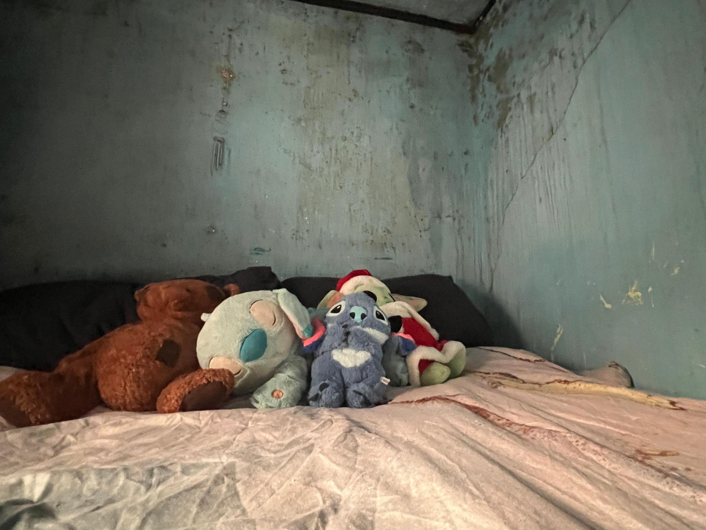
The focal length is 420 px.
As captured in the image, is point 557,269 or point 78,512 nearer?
point 78,512

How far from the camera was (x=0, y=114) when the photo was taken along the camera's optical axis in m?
1.73

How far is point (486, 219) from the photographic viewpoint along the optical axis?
2054 millimetres

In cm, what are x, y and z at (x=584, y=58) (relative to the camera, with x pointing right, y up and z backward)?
(81, 72, -143)

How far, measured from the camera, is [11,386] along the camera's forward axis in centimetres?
84

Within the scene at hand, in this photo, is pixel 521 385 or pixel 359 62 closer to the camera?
pixel 521 385

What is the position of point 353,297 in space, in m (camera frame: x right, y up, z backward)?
(0.00, -0.08, -1.07)

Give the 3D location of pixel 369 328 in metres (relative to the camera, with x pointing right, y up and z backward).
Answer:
(0.04, -0.15, -1.00)

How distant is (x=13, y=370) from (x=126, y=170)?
990mm

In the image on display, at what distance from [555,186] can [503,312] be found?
1.99 feet

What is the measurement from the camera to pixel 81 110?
1.82m

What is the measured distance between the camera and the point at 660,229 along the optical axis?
111 cm

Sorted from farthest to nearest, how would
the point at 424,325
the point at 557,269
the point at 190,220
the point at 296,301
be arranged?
the point at 190,220 → the point at 557,269 → the point at 424,325 → the point at 296,301

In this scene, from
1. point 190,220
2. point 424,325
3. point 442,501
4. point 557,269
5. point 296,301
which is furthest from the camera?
point 190,220

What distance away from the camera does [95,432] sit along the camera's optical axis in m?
0.75

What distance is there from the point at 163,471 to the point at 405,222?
1.67 meters

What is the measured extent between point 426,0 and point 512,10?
44 centimetres

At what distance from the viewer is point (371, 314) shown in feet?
3.37

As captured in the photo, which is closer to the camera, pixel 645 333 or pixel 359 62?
pixel 645 333

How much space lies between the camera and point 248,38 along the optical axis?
6.73 feet

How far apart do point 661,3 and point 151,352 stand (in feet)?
5.31

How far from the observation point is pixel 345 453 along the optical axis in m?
0.59

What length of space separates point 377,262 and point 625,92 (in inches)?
45.6
